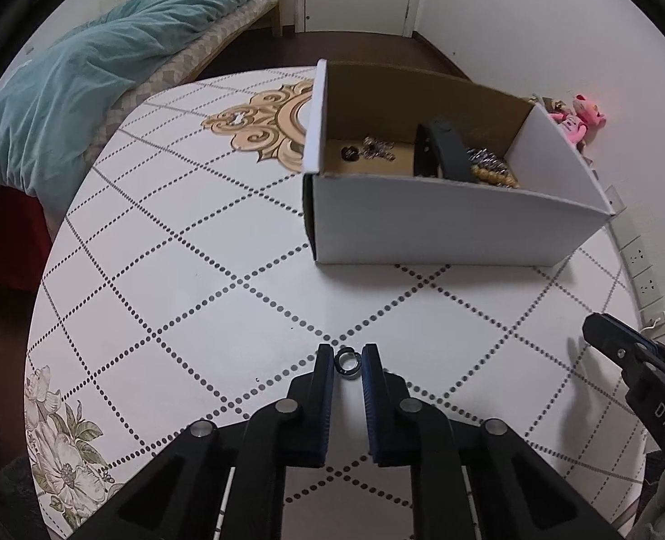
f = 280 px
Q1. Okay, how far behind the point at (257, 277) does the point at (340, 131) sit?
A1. 4.6 centimetres

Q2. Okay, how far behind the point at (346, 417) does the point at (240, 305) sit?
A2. 2.5 centimetres

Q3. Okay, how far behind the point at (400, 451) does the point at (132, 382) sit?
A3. 6.3 centimetres

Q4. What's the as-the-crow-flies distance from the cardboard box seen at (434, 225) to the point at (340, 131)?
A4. 12.5 centimetres

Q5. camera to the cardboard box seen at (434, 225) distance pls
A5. 12.4 centimetres

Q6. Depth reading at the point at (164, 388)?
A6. 12.3 centimetres

